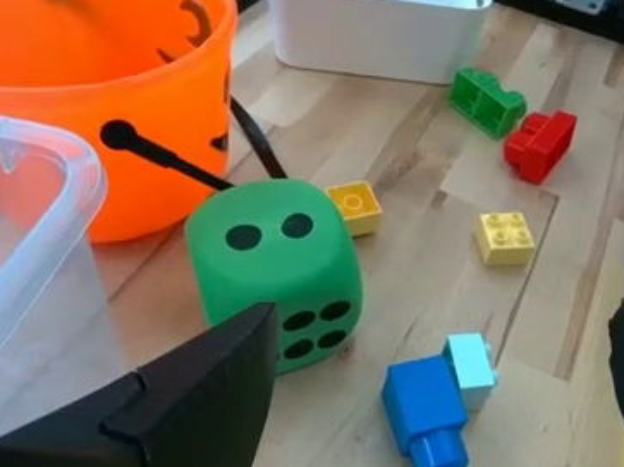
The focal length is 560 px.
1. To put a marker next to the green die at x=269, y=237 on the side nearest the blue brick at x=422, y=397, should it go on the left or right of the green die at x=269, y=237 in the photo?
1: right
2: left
1: right
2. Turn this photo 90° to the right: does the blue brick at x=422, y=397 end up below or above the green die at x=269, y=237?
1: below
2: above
1: below
